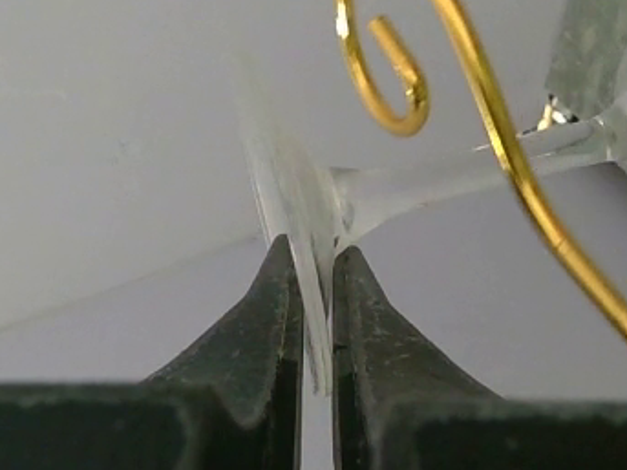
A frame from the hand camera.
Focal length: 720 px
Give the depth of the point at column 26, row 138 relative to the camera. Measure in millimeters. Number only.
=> 358
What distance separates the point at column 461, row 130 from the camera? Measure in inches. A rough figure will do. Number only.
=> 20
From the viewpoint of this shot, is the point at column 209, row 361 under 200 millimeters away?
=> Yes
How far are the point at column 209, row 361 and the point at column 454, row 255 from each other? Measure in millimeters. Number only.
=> 389
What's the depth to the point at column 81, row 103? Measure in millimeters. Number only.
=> 358
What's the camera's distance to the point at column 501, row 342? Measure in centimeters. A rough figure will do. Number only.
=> 42
